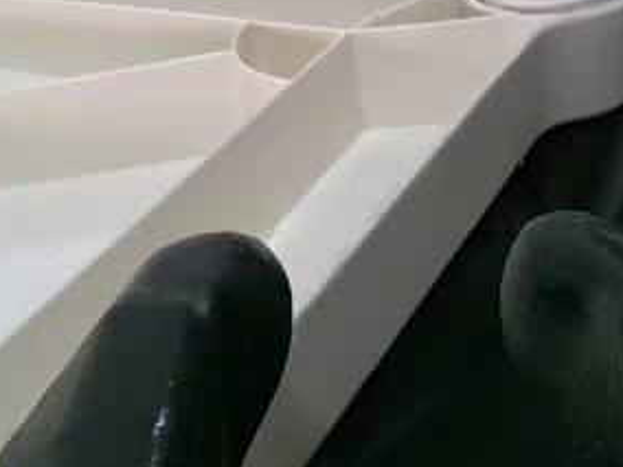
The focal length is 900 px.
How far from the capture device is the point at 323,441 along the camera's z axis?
6.12 inches

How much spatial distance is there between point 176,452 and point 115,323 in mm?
16

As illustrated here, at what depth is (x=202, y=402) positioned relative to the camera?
0.224ft

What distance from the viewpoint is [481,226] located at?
0.660 ft

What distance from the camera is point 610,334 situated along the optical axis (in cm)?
7.5

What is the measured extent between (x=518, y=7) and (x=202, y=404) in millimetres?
175

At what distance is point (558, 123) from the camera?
22.9cm

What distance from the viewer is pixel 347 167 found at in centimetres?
21.2

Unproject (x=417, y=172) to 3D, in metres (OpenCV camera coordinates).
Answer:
(0.021, -0.012, 0.168)

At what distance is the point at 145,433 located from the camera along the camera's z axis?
0.063 metres

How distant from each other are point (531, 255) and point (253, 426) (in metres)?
0.036

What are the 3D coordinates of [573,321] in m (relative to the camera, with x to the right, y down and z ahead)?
(0.025, 0.008, 0.084)

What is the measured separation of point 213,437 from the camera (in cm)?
6.8

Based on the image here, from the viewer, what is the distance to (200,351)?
72 millimetres

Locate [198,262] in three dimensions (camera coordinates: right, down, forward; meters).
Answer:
(-0.011, 0.003, 0.088)
